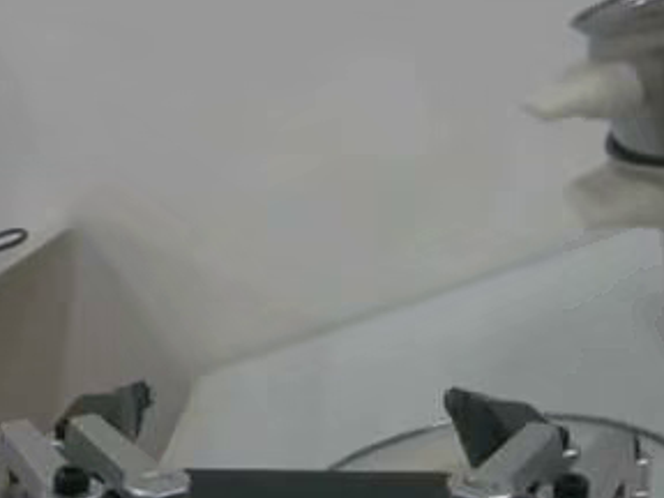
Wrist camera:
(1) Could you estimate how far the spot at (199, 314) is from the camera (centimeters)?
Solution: The depth is 76.7 centimeters.
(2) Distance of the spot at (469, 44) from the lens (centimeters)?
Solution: 69.6 centimeters or so.
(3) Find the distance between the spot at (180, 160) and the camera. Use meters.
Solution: About 0.736 meters from the camera.
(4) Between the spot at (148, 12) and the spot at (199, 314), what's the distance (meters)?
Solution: The distance is about 0.300 meters.
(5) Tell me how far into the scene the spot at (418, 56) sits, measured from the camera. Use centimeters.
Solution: I'd say 70.0 centimeters.
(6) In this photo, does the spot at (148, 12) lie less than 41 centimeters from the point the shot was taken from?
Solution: no
